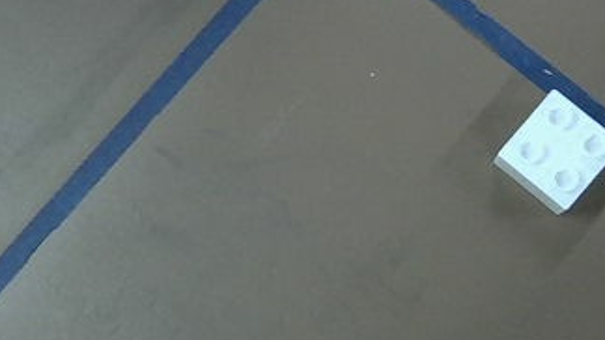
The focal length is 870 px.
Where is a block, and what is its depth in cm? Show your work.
Pixel: (559, 150)
Endpoints: (528, 187), (588, 115)
Span in the image = sqrt((588 - 528)^2 + (187 - 115)^2) = 94 px
Physical span: about 3.4 cm
Distance from the camera = focal length * physical span / span in the image = 870 * 3.4 / 94 = 31.5 cm
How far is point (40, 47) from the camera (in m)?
0.355
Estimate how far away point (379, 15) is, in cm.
34.4
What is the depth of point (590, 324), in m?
0.323
